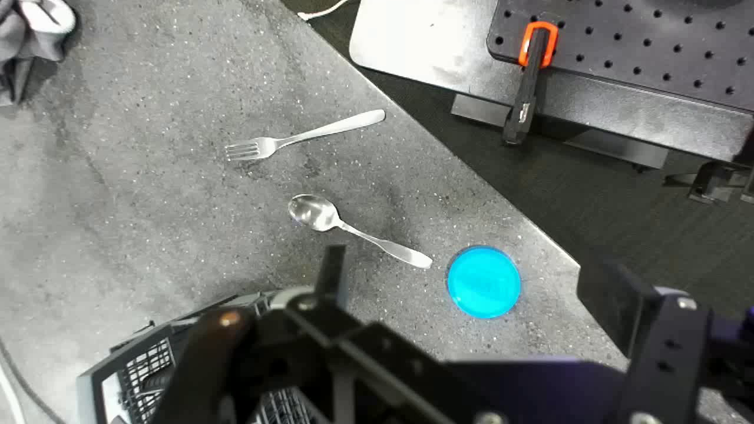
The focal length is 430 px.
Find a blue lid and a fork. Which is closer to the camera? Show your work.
Blue lid: pixel (483, 274), depth ≈ 43.9 cm
Fork: pixel (255, 149), depth ≈ 49.6 cm
Depths: 43.9 < 49.6
Answer: blue lid
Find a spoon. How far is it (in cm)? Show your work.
Location: (313, 211)
Opposite edges: (291, 199), (428, 268)
Span in pixels = √((428 - 291)² + (268 - 199)²) = 153 px
Physical span ≈ 16.7 cm
Distance from the camera = focal length · physical span / span in pixels = 430 · 16.7 / 153 = 46.9 cm
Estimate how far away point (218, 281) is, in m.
0.531
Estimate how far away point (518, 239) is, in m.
0.445
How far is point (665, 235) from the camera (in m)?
1.323
